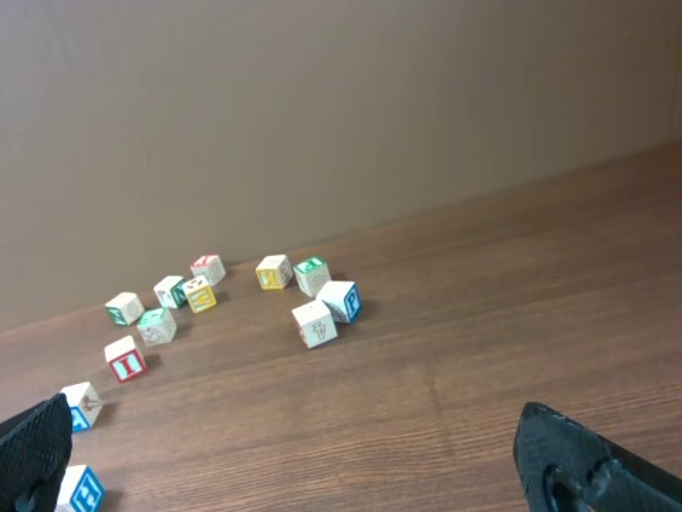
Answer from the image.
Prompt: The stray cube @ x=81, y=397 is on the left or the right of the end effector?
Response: left

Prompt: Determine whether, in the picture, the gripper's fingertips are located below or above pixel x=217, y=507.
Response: above

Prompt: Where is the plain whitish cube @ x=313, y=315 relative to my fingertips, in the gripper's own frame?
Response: 1.6 centimeters to the right, then 15.4 centimeters down, then 29.0 centimeters forward

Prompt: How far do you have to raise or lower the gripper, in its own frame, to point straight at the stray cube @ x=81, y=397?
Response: 21.8 centimeters down

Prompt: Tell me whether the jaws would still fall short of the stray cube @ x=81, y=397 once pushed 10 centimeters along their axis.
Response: yes

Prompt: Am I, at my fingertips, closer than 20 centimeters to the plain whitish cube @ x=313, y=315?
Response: no

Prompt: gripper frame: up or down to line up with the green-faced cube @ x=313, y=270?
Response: down

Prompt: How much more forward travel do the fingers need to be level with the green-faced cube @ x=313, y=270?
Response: 37.6 centimeters

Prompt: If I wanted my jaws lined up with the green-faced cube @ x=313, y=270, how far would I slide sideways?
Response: 1.8 centimeters to the right

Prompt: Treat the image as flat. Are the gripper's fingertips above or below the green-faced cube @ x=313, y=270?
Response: below

